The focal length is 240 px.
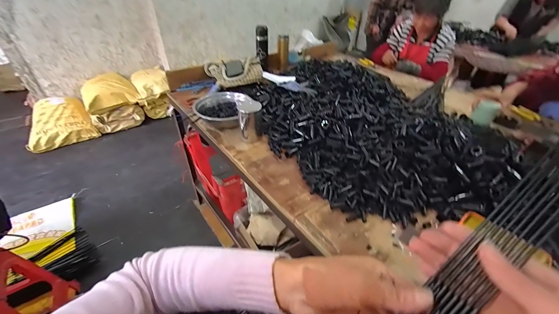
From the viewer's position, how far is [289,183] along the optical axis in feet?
2.171

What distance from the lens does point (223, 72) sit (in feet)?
3.613

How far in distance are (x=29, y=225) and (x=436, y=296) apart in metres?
1.872

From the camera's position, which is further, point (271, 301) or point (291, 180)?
point (291, 180)

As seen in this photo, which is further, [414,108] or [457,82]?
[457,82]

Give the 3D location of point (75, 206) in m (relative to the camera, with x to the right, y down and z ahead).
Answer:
(-1.217, 0.295, 1.433)

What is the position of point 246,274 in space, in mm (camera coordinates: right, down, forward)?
(-35, 127, 258)

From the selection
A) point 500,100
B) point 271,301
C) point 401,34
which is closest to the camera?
point 271,301

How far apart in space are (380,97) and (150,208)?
142.9 centimetres

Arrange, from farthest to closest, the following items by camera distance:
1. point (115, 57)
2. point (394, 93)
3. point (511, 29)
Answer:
point (115, 57) → point (511, 29) → point (394, 93)

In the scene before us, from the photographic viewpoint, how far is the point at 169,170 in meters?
1.683

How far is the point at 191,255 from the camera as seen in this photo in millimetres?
316

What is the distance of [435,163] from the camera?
0.645 m

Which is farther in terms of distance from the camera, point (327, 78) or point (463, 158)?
point (327, 78)

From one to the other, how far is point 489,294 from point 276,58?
1.285 meters

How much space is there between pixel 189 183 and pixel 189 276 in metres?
1.437

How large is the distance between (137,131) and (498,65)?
2.825m

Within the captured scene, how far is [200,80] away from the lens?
1132 millimetres

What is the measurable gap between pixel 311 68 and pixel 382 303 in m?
1.184

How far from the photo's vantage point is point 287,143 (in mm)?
772

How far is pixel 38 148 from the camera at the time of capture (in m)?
1.749

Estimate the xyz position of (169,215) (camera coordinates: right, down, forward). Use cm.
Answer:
(-66.9, 35.5, 146.9)

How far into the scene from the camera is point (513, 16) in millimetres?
1976
